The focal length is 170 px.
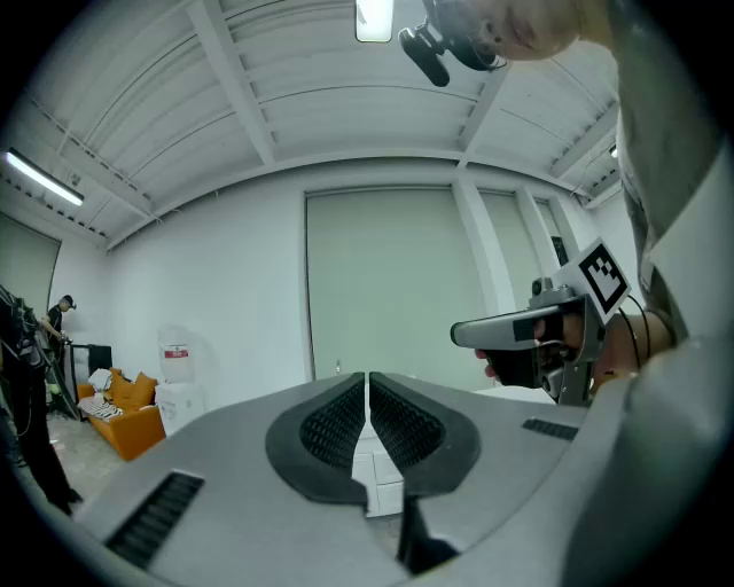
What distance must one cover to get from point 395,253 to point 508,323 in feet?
4.639

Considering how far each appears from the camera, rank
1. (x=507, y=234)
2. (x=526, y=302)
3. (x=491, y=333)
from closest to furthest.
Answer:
(x=491, y=333), (x=526, y=302), (x=507, y=234)

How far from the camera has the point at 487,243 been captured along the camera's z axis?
1398 mm

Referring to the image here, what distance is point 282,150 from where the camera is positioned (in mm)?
1283

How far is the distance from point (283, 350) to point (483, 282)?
5.884ft

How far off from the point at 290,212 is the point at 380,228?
0.812m

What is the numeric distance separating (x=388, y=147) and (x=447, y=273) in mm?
1287

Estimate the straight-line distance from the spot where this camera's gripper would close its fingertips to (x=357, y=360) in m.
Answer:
1.289

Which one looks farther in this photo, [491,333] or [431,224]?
[431,224]

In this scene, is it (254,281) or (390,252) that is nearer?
(254,281)

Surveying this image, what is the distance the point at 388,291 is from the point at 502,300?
3.389ft

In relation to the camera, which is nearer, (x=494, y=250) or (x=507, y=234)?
(x=494, y=250)

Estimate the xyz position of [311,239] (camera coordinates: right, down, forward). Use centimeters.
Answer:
(-49.6, -47.6, 149.0)

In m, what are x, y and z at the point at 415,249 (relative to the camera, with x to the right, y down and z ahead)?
(0.446, -0.383, 1.509)

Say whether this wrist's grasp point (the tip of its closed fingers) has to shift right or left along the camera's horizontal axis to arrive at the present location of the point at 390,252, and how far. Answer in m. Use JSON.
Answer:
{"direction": "right", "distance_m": 0.204}

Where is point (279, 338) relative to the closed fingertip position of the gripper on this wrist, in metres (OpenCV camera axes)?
(-0.640, 0.290, 1.049)

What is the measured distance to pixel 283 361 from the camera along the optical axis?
1127 mm

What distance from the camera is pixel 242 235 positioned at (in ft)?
4.324

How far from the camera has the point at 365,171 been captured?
1.473 metres

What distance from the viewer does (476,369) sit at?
1.315 m

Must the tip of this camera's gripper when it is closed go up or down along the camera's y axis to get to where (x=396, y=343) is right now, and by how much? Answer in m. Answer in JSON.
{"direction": "down", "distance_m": 0.361}

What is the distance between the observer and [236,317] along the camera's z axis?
1.179 meters

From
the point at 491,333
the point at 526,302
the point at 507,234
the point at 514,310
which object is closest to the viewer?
the point at 491,333

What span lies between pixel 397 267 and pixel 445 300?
511 mm

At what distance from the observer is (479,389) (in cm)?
127.9

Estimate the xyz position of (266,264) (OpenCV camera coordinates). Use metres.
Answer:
(-0.798, -0.220, 1.268)

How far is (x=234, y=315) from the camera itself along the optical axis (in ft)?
3.874
